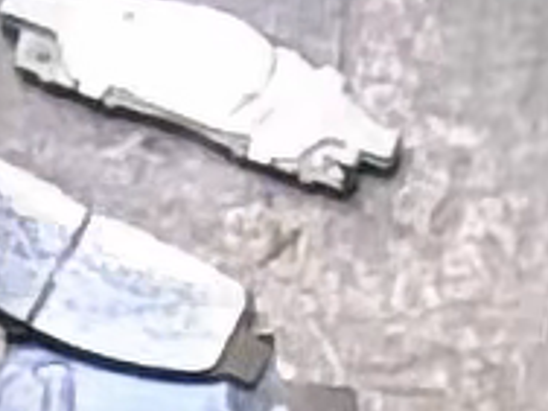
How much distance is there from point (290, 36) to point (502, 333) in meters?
0.13

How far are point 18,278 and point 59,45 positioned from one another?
0.289 feet

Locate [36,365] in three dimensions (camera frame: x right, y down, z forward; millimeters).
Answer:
(-82, 55, 622)

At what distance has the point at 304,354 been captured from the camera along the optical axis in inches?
24.86

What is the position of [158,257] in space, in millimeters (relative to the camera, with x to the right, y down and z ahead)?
(-40, 18, 631)

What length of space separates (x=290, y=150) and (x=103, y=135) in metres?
0.07

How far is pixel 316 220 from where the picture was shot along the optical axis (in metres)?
0.65

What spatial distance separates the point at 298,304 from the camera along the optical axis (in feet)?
2.09

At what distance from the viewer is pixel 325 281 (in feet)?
2.11

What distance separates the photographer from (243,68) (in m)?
0.65

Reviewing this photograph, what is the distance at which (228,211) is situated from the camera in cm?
64.8

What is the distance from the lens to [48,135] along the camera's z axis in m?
0.66

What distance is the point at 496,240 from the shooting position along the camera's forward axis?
2.142 ft

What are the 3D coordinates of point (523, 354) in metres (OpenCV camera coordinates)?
(0.086, 0.052, 0.638)

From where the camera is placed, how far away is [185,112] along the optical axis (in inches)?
25.65

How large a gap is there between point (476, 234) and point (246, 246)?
0.08m

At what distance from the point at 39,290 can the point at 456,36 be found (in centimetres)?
18.1

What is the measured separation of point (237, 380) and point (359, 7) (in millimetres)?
152
